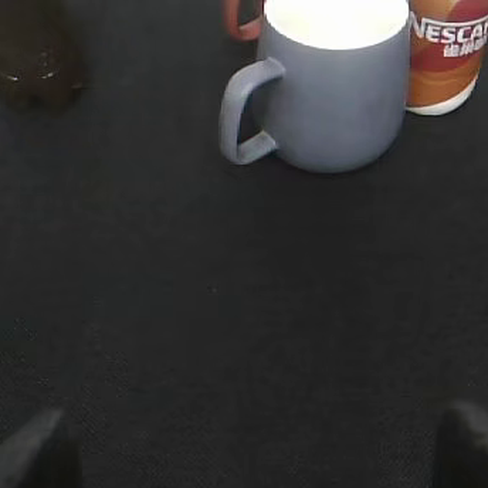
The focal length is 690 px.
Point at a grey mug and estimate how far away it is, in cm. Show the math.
Pixel: (328, 85)
Endpoints: (227, 86), (406, 86)
Span in the image = 406 − 227 = 179 px
Physical span ≈ 9.1 cm
Depth = focal length × physical span / span in the image = 690 × 9.1 / 179 = 35.1 cm
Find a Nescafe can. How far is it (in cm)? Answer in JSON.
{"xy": [448, 58], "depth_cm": 36.5}
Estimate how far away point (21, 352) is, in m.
0.307
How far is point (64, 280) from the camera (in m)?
0.330
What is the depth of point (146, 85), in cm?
41.3
